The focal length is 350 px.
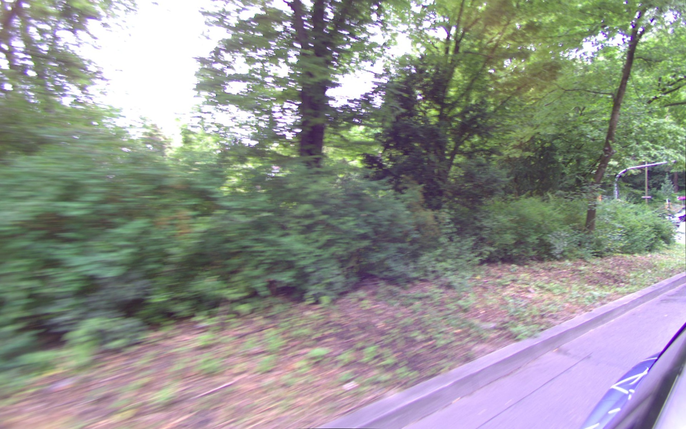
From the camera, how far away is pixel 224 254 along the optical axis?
438cm

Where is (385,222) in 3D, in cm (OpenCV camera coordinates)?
(73, 18, 557)

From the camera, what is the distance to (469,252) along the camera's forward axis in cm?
734

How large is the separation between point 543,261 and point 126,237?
9.37 m

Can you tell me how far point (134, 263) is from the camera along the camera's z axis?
11.3 feet

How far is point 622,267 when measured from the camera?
8472mm

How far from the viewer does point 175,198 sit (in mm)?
3714

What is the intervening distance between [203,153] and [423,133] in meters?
5.39

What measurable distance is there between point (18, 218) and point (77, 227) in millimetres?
553

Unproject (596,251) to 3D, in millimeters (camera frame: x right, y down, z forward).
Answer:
(7535, 1142, 10346)

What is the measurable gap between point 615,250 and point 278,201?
10.5 meters

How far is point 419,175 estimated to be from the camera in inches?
357

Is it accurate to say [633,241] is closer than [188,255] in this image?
No

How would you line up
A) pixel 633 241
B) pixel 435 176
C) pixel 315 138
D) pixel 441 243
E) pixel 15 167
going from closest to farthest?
pixel 15 167 < pixel 315 138 < pixel 441 243 < pixel 435 176 < pixel 633 241

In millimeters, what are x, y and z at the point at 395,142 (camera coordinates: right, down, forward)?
(1342, -1527, 8344)

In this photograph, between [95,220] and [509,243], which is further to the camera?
[509,243]

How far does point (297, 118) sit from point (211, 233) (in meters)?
1.53

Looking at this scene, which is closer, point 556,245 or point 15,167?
point 15,167

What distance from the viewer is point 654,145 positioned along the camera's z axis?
542 inches

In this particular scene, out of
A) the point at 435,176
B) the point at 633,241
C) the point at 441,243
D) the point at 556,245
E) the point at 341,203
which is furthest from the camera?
the point at 633,241

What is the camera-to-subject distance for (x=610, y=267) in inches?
326

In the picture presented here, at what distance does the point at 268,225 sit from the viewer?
5495 millimetres

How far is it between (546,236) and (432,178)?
3.21 meters
